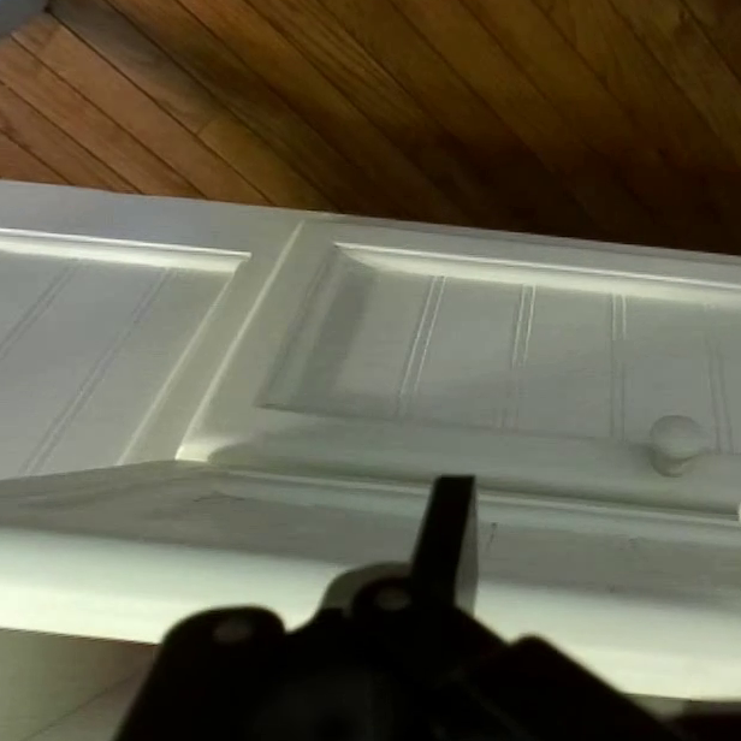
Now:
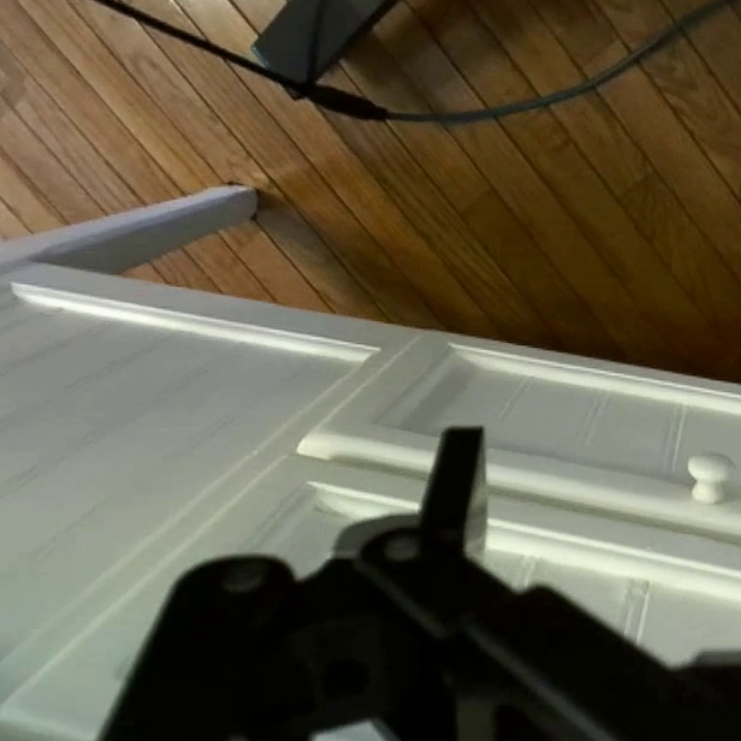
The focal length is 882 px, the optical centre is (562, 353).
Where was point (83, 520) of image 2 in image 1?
out of view
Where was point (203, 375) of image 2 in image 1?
[33, 318]
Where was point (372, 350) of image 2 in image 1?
[241, 256]
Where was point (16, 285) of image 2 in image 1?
out of view
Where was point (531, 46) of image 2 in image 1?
out of view
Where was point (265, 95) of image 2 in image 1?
out of view
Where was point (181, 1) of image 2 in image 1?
out of view
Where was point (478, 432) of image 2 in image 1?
on the gripper
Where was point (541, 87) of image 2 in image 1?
out of view
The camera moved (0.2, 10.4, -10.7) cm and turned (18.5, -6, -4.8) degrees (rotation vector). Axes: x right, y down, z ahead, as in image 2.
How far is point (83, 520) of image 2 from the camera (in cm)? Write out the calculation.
Same point in image 1: out of view, so can't triangulate
Depth by eye ≈ 44.0 cm
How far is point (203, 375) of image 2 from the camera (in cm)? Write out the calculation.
Same point in image 1: (33, 318)
Lens distortion: small
Without the rotation = (33, 318) rotated by (-18.5, 6, 4.8) degrees = (131, 563)
Disparity in y = 563 − 375 = 188 px
Pixels from centre = 563 − 353 = 210 px
Depth = (focal length × move down − pixels from centre × move ahead) ÷ disparity = (882 × 10.4 − 210 × (-10.7)) ÷ 188 = (9172.8 − (-2247)) ÷ 188 = 11419.8 ÷ 188 = 60.7 cm
